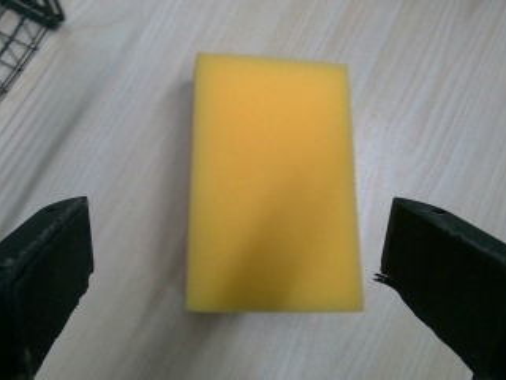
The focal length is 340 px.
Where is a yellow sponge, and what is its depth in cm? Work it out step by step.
Position in the image: (272, 225)
Edge pixels: (275, 59), (275, 309)
Size in pixels = 309 − 59 = 250 px
Actual size ≈ 10.4 cm
Distance from the camera = focal length × actual size / size in pixels = 340 × 10.4 / 250 = 14.1 cm
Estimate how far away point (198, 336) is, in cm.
15.6
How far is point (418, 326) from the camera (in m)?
0.17
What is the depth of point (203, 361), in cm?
15.4
